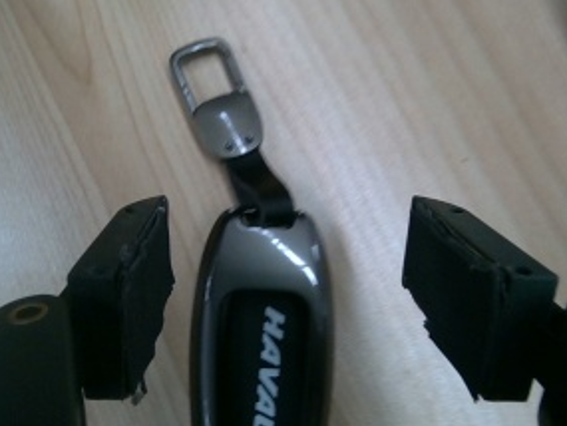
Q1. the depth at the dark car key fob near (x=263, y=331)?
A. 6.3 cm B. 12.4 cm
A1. B.

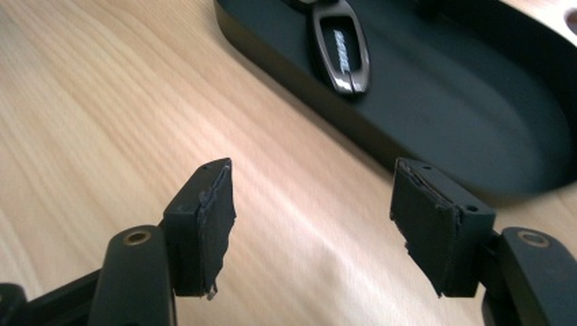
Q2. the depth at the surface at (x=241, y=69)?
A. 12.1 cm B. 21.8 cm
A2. B.

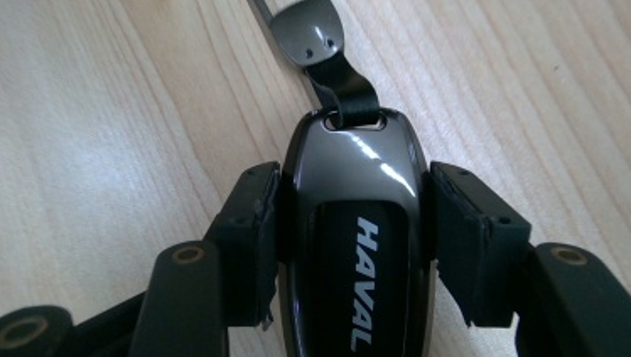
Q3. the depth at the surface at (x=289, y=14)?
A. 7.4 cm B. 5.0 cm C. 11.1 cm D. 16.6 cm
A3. C.

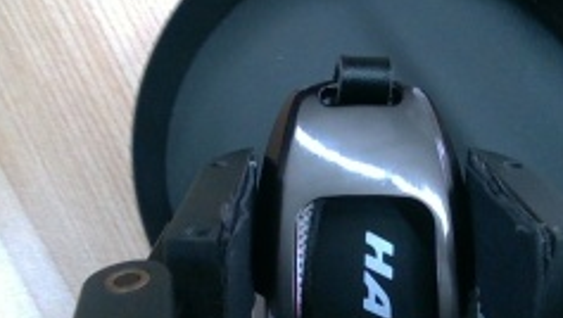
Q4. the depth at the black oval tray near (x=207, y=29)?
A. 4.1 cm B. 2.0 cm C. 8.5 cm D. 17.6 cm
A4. D.

